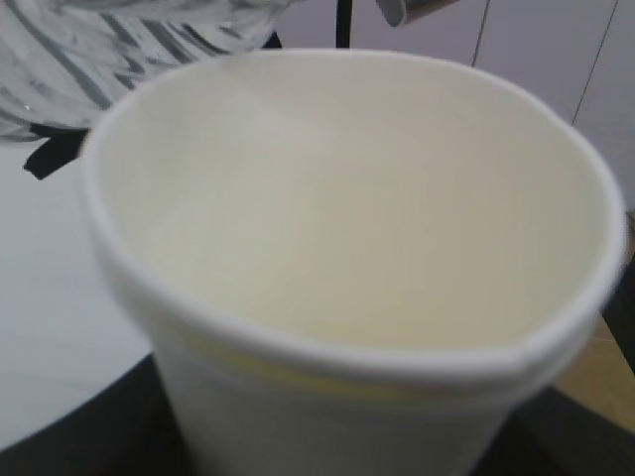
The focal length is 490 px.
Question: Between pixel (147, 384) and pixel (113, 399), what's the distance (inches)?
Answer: 0.2 in

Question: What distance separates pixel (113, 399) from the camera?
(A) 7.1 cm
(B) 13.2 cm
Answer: A

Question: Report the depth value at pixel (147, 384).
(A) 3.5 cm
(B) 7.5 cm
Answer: B

